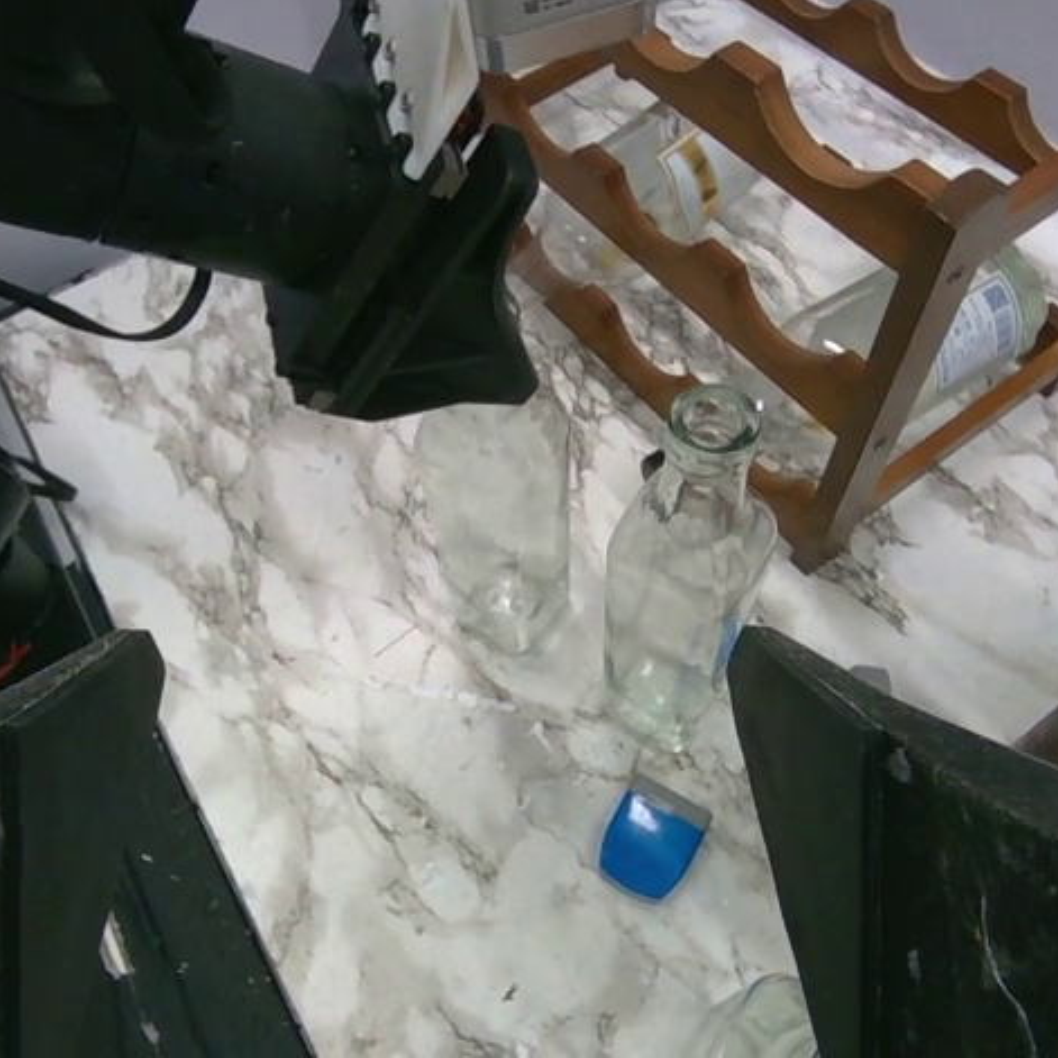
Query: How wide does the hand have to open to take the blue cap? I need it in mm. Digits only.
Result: 43
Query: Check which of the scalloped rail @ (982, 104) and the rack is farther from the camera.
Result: scalloped rail
